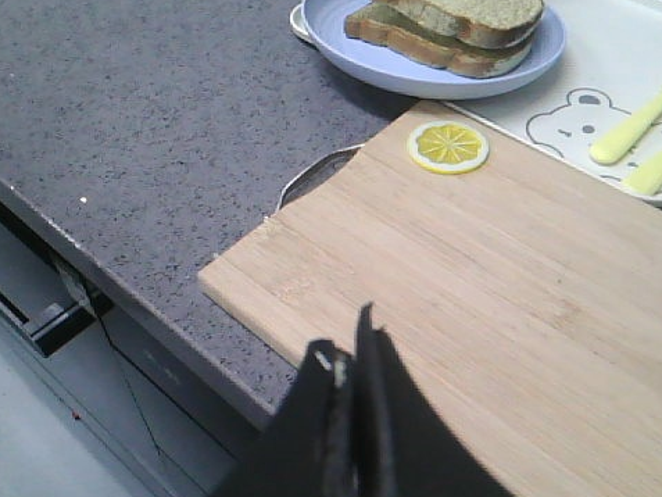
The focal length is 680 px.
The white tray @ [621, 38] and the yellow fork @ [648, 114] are 4.9 inches apart.
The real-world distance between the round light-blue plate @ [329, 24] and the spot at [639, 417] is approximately 15.7 inches.
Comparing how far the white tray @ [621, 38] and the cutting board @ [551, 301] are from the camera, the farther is the white tray.
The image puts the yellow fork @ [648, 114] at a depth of 20.6 inches.
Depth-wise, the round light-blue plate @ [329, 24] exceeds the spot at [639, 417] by 9.2 inches.
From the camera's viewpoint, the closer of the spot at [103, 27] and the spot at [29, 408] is the spot at [103, 27].
